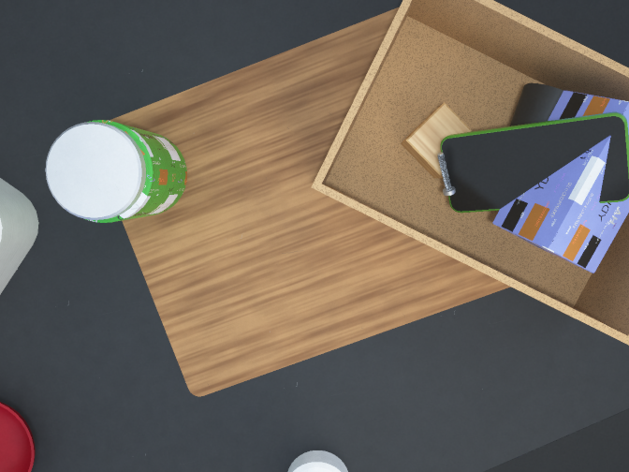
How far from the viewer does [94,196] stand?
487 millimetres

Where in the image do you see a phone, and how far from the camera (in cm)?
(532, 159), 51.0 cm

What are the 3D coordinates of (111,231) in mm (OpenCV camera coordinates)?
(-214, -4, 634)

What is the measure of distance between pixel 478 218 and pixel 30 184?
47.0 centimetres

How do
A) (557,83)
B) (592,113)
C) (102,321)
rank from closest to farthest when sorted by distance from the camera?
(592,113), (557,83), (102,321)

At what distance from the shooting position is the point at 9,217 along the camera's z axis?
0.582m

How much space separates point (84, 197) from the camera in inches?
19.19

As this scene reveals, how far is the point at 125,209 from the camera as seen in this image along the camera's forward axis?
491 mm

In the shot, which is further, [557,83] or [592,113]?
[557,83]

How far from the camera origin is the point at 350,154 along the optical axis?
614 mm

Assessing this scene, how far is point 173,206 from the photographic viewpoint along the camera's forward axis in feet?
2.063

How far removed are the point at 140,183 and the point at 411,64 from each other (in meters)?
0.296

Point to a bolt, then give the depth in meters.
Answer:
(446, 176), 0.539 meters

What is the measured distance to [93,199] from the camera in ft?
1.599

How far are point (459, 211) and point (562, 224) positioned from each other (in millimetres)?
99

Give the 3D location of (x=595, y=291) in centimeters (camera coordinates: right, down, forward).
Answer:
(27.7, 5.5, 59.0)

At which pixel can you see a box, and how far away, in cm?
(577,188), 48.3 cm

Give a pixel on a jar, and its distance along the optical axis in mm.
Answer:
[114,171], 485 mm

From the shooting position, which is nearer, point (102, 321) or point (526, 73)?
point (526, 73)

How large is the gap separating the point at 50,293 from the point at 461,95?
479 millimetres

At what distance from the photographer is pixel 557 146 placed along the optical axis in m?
0.496
